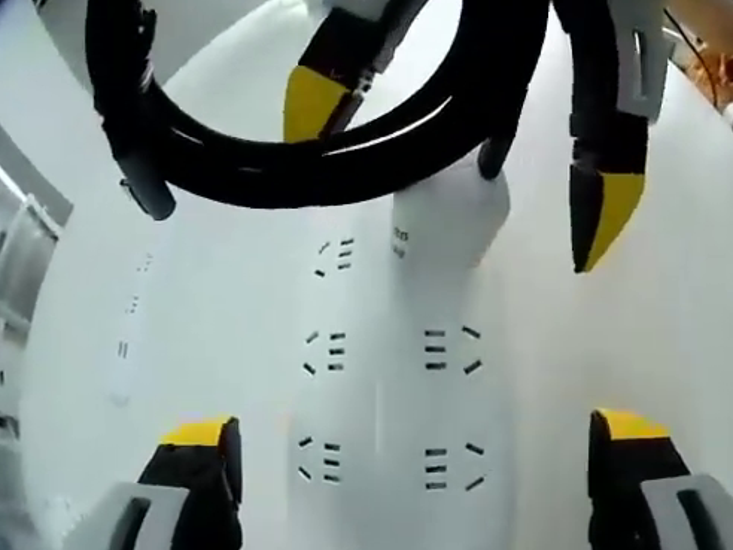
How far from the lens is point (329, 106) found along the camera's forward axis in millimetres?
89

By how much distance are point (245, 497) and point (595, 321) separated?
207 mm

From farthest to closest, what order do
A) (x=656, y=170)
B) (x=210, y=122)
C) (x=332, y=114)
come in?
(x=210, y=122) → (x=656, y=170) → (x=332, y=114)

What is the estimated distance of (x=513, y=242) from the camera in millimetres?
155

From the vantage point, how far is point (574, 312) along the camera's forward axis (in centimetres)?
12.9

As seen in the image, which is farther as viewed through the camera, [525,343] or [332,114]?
[525,343]

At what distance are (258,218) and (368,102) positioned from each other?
0.464 feet

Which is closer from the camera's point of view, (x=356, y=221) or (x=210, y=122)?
(x=356, y=221)

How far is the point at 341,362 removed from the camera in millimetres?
122

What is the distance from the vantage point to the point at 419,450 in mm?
98

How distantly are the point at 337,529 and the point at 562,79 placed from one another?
0.359m

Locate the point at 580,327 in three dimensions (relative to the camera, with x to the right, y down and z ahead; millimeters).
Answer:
(101, 26, 125)

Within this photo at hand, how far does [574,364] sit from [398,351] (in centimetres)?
8.4

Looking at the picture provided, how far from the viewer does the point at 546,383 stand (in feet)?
0.392

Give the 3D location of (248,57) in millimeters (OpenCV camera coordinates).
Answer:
(-247, -418, 478)

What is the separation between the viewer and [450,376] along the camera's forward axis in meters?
0.108

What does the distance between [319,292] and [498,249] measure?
9.4 centimetres

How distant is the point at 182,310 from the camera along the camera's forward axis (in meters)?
0.207

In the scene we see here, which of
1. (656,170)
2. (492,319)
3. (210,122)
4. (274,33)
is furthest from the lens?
(274,33)

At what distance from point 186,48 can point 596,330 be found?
8.159 ft

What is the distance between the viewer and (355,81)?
0.277 ft

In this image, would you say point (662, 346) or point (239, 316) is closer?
point (662, 346)

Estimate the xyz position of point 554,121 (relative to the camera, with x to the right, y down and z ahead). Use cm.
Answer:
(13.9, -11.8, 18.7)
